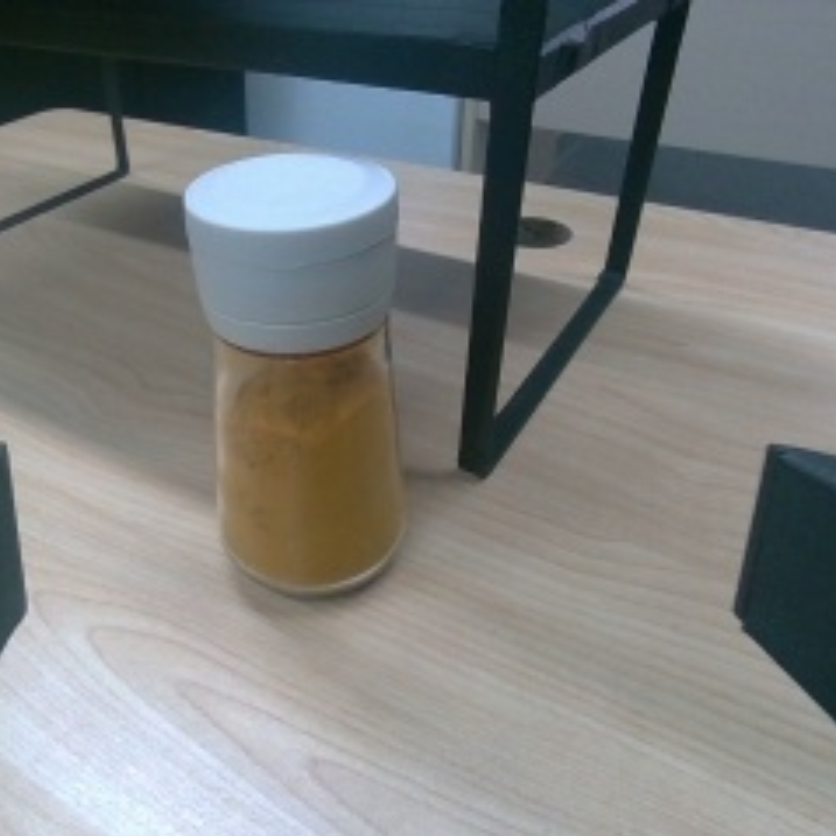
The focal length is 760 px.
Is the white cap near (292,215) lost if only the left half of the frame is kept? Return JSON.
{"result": "no"}

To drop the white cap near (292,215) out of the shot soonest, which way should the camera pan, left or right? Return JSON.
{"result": "right"}

